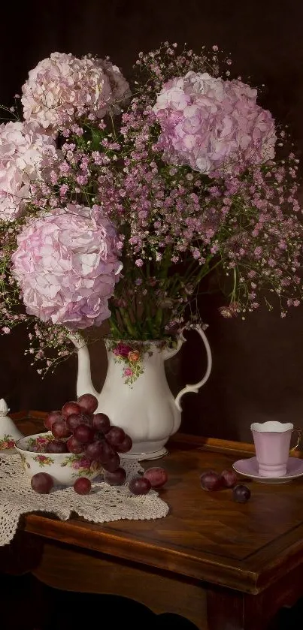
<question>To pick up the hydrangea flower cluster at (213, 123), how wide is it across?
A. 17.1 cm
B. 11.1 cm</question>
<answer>A</answer>
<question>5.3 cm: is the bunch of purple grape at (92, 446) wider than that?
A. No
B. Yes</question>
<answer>B</answer>
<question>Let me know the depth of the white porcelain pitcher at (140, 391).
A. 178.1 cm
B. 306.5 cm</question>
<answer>A</answer>
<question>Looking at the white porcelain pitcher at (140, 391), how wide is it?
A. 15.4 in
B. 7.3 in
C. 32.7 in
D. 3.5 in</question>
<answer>B</answer>
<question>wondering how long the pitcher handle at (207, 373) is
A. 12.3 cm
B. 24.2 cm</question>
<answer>A</answer>
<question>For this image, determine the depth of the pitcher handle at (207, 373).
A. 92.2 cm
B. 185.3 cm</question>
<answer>B</answer>
